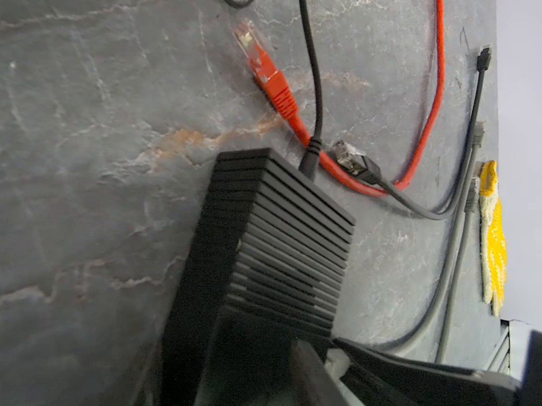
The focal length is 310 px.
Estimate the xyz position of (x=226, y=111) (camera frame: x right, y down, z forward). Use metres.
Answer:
(-0.019, -0.036, 0.125)

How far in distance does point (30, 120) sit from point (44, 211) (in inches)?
0.92

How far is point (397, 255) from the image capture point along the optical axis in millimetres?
262

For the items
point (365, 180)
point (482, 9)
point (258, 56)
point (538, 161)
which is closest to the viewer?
point (258, 56)

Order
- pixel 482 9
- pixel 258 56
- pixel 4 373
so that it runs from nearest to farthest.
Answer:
1. pixel 4 373
2. pixel 258 56
3. pixel 482 9

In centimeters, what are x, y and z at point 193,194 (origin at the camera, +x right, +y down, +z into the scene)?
(-2.9, -0.3, 11.3)

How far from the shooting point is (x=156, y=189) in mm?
101

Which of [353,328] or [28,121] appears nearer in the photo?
[28,121]

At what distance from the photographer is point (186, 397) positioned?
0.083 meters

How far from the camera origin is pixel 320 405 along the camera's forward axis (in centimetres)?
7.4

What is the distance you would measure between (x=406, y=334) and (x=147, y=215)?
0.250 metres

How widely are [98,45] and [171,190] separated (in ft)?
0.161

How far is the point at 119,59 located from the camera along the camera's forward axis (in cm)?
9.1

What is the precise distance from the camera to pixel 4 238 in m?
0.069

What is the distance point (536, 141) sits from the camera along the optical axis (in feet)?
2.094

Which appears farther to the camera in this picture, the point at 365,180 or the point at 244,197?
the point at 365,180

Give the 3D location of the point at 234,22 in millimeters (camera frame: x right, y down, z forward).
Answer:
(-16, -72, 128)

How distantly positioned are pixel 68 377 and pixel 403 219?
25.2 cm

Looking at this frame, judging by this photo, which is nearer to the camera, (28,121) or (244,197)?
(28,121)

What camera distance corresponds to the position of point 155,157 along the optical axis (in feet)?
0.330

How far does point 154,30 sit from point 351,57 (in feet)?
0.469

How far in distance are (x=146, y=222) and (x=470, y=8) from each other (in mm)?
528

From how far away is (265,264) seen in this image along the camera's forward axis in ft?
0.330
